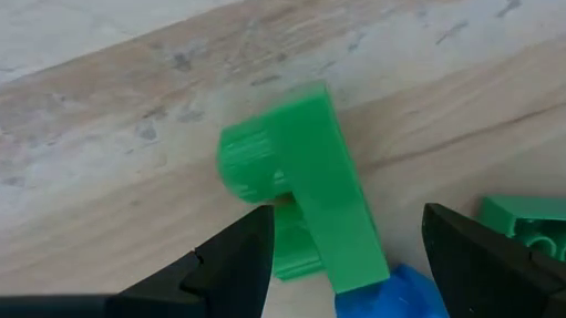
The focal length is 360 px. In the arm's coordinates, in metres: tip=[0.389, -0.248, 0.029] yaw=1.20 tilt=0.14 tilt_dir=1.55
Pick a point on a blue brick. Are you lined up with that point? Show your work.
Blue brick: pixel (399, 310)
Spot straight below the gripper: (345, 214)
Offset right in the picture ≈ 0.021 m
Offset up in the picture ≈ -0.041 m
Picture right, in the arm's axes = (cos(yaw), sin(yaw)) = (cos(1.20), sin(1.20)) = (0.362, 0.932)
Picture up, in the arm's axes = (-sin(yaw), cos(yaw)) = (-0.932, 0.362)
Move = offset right * picture right + offset up * picture up = 0.021 * (0.362, 0.932) + (-0.041) * (-0.932, 0.362) = (0.046, 0.005) m
Target = tip + move = (0.389, -0.248) + (0.046, 0.005) = (0.435, -0.243) m
Distance to move = sqrt(0.046^2 + 0.005^2) = 0.046 m
Lined up (within 0.02 m)? 0.046 >= 0.02, so no
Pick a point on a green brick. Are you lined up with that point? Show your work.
Green brick: pixel (308, 199)
Spot straight below the gripper: (345, 214)
Offset right in the picture ≈ -0.011 m
Offset up in the picture ≈ 0.004 m
Picture right, in the arm's axes = (cos(yaw), sin(yaw)) = (cos(1.20), sin(1.20)) = (0.362, 0.932)
Picture up, in the arm's axes = (-sin(yaw), cos(yaw)) = (-0.932, 0.362)
Move = offset right * picture right + offset up * picture up = -0.011 * (0.362, 0.932) + 0.004 * (-0.932, 0.362) = (-0.008, -0.009) m
Target = tip + move = (0.389, -0.248) + (-0.008, -0.009) = (0.381, -0.257) m
Distance to move = sqrt((-0.008)^2 + (-0.009)^2) = 0.012 m
Lined up (within 0.02 m)? 0.012 < 0.02, so yes
